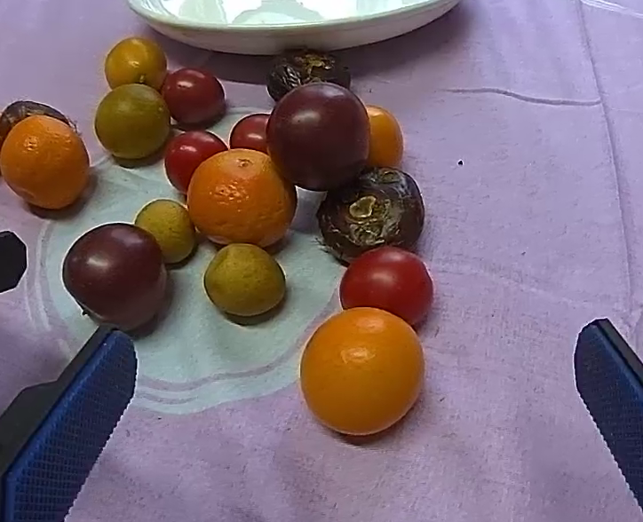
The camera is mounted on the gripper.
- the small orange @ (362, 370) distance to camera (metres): 0.151
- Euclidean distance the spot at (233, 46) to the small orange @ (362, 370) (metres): 0.207
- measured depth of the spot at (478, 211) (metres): 0.226
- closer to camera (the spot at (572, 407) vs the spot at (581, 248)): spot at (572, 407)
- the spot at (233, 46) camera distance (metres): 0.283
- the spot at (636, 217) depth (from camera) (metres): 0.214
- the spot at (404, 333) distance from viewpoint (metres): 0.158
